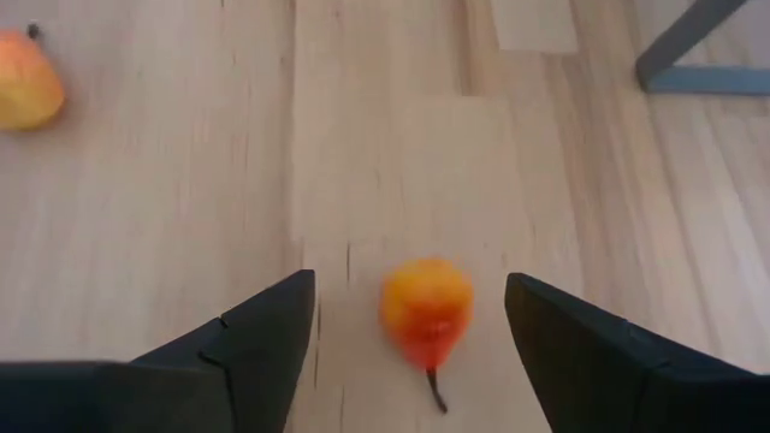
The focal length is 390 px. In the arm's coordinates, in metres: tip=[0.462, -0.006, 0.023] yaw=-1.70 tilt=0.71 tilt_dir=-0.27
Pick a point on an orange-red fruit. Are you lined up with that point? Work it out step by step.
Orange-red fruit: at (426, 308)
Where the gripper would land if lowered vertically: (413, 289)
Gap right in the picture ≈ 0.004 m
Gap up in the picture ≈ -0.006 m
Picture right, in the arm's axes = (cos(yaw), sin(yaw)) = (cos(-1.70), sin(-1.70)) = (-0.129, -0.992)
Picture up, in the arm's axes = (-sin(yaw), cos(yaw)) = (0.992, -0.129)
Move = gap right × picture right + gap up × picture up = 0.004 × (-0.129, -0.992) + (-0.006) × (0.992, -0.129) = (-0.006, -0.003) m
Target = tip + move = (0.462, -0.006) + (-0.006, -0.003) = (0.456, -0.009) m
Length of the move = √((-0.006)² + (-0.003)²) = 0.007 m
Lined up (within 0.02 m)? 0.007 < 0.02, so yes
